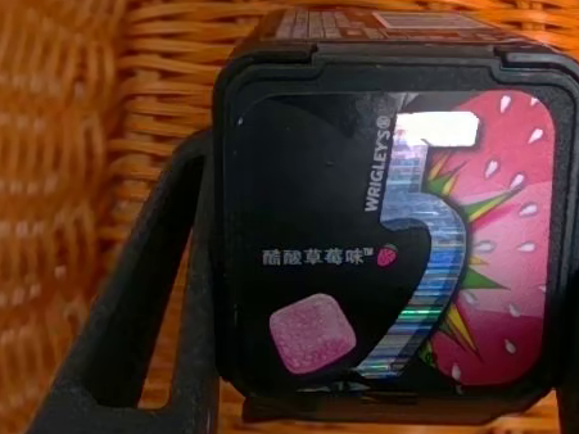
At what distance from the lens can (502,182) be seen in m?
0.099

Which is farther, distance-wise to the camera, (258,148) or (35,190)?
(35,190)

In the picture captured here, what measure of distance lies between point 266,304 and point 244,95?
26 mm

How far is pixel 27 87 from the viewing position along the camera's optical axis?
0.609 feet

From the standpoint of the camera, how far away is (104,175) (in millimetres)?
205

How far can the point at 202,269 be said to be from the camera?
10.7cm

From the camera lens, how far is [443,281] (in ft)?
0.335

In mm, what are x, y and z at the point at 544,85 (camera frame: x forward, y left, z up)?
(96, -30, 15)

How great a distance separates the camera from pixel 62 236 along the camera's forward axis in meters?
0.196

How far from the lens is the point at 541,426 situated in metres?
0.196

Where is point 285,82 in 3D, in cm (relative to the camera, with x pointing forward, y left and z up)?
(9.6, 0.0, 1.6)

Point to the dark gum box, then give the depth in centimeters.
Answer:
(406, 234), 10.1 centimeters

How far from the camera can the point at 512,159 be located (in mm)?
99

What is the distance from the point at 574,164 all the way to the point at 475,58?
0.70 inches

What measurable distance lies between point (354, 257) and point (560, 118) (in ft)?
0.097

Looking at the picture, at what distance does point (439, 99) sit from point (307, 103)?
15 millimetres
